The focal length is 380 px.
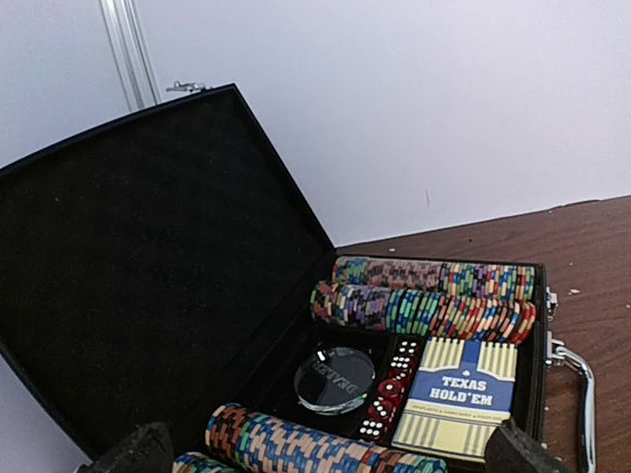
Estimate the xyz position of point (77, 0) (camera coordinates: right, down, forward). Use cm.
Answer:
(-25.9, -25.9, 31.1)

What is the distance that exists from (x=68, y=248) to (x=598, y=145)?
0.595 metres

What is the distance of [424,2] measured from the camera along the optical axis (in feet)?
1.238

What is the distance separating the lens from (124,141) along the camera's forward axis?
251 millimetres

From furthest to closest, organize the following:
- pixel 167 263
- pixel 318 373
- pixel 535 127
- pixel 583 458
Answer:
pixel 535 127 → pixel 318 373 → pixel 167 263 → pixel 583 458

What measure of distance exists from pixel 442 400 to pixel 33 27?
444 mm

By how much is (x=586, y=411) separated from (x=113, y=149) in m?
0.364

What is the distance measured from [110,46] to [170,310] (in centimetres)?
33.9

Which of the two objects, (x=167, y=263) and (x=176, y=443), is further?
(x=167, y=263)

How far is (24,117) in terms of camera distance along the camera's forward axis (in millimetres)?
244

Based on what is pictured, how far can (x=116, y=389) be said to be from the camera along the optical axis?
0.668 ft

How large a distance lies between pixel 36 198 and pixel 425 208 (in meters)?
0.423

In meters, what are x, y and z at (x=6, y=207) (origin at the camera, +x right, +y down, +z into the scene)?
(-0.182, -0.019, 0.176)

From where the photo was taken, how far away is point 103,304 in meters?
0.213

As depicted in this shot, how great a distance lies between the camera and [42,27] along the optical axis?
262mm

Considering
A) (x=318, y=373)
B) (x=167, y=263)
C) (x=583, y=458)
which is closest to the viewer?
(x=583, y=458)

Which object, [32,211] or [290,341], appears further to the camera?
[290,341]

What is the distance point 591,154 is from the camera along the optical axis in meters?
0.426

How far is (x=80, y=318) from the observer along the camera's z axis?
7.82 inches

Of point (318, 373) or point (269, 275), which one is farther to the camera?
point (269, 275)

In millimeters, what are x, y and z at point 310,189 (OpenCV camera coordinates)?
(-6, -59, 476)

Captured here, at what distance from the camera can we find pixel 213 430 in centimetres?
21.1

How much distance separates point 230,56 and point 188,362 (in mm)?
344
